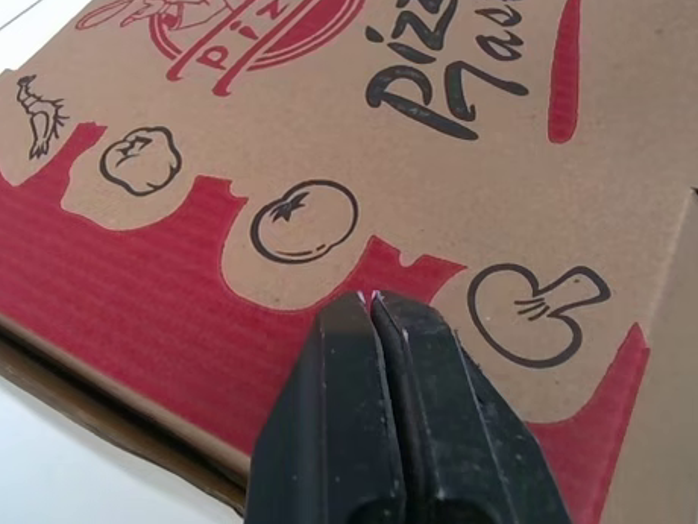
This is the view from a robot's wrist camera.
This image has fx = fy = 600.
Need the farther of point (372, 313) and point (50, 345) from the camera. Point (50, 345).
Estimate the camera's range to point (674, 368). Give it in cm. ~10.9cm.
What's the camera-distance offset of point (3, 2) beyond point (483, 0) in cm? ~9.2cm.
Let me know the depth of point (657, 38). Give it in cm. ~14.4cm.
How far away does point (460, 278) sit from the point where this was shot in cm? ~11.3cm.
